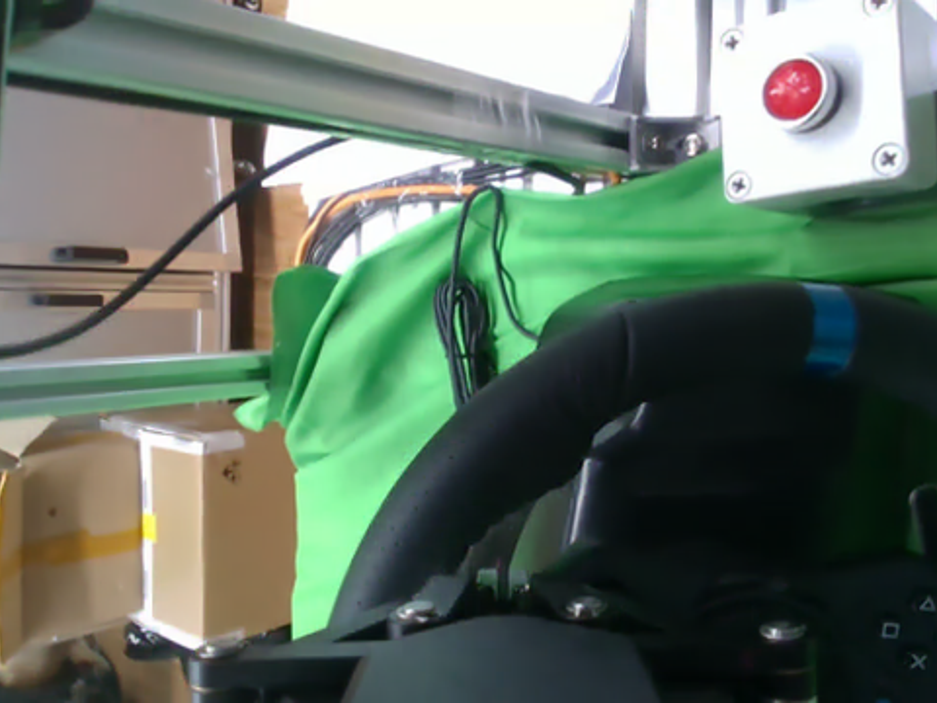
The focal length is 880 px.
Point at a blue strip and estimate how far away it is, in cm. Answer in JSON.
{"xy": [834, 338], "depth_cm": 25.1}
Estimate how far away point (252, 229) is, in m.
2.128
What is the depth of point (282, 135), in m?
0.689
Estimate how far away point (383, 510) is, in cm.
25.8
